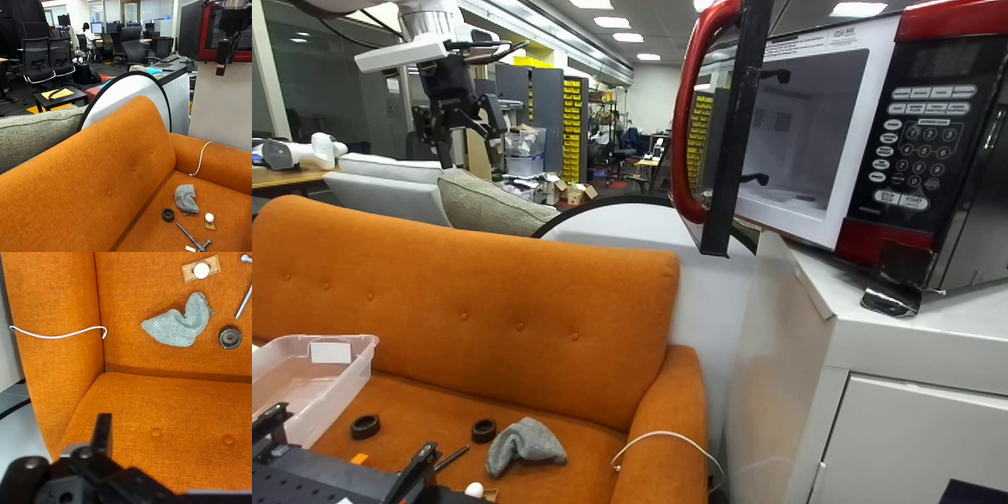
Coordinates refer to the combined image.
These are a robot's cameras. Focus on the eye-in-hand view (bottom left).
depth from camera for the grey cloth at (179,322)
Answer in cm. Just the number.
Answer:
80.1
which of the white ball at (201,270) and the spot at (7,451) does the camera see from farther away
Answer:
spot at (7,451)
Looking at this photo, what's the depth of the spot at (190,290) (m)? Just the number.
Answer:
0.829
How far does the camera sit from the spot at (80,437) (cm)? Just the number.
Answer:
77.6
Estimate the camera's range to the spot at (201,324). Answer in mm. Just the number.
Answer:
809
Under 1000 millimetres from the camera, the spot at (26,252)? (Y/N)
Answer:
Y.
